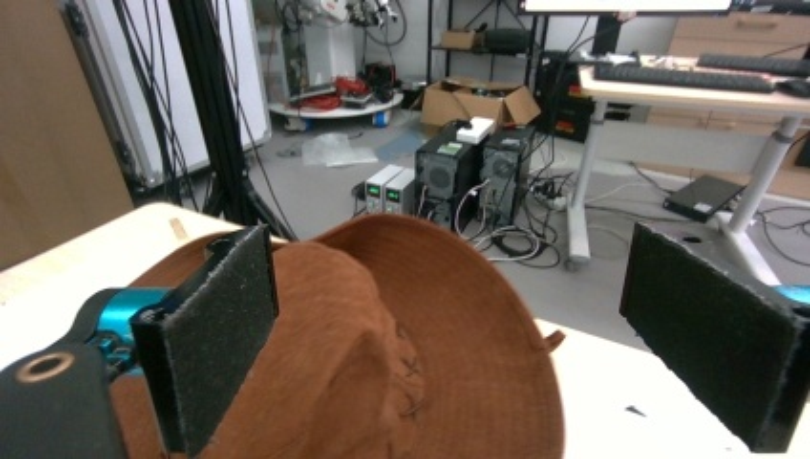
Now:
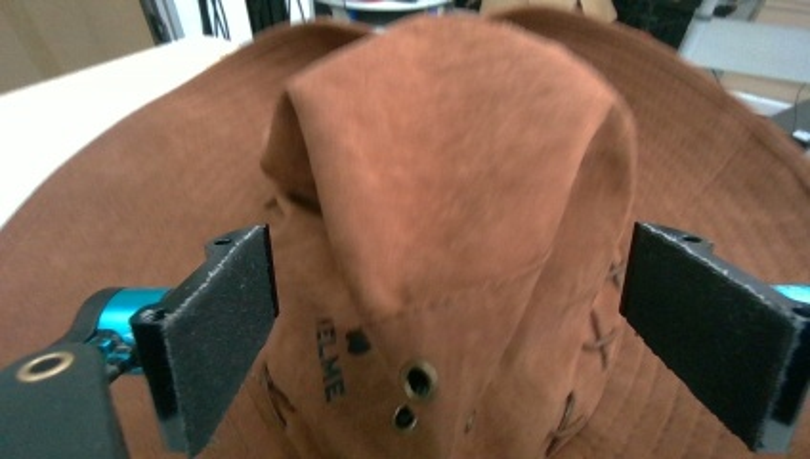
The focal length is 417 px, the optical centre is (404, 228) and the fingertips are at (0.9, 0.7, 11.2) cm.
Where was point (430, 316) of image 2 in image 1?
out of view
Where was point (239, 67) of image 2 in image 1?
[196, 250]
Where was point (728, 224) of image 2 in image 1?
[492, 366]
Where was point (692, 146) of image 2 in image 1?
[479, 307]
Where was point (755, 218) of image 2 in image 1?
[506, 362]
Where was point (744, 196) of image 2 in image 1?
[503, 345]
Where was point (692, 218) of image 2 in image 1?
[474, 361]
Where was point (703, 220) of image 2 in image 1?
[480, 363]
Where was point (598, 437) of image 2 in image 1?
out of view
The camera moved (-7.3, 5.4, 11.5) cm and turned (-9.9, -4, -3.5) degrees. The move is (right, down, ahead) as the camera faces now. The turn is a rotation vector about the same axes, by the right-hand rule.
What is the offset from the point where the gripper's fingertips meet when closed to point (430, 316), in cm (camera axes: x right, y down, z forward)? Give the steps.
Same point in image 1: out of view, so can't triangulate
Depth ~ 9.9 cm
Right of the camera = (x - centre x) * depth / focal length = (430 - 404) * 9.9 / 417 = 0.6 cm
Down from the camera = (y - centre y) * depth / focal length = (316 - 228) * 9.9 / 417 = 2.1 cm
From the fingertips = (right, down, depth) - fingertips = (0.6, 2.1, 9.9) - (0.9, 0.7, 11.2) = (-0.3, 1.4, -1.3) cm
Between the fingers? yes
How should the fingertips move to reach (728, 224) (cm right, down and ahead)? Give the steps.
Same point in image 1: (492, 366)
Lens distortion: small
Corrected for the turn = (492, 366) rotated by (9.9, 4, 3.5) degrees = (512, 297)
Parallax in x = 512 - 728 = -216 px
Pixels from centre = 512 - 404 = 108 px
Depth = (focal length * move right - pixels from centre * move ahead) / parallax = (417 * (-7.3) - 108 * 11.5) / (-216) = (-3044.1 - 1242) / (-216) = -4286.1 / (-216) = 19.8 cm
Right of the camera ~ 15.6 cm
Down from the camera ~ -0.2 cm
From the fingertips = (right, down, depth) - fingertips = (15.6, -0.2, 19.8) - (0.9, 0.7, 11.2) = (14.7, -0.9, 8.6) cm
Between the fingers? no
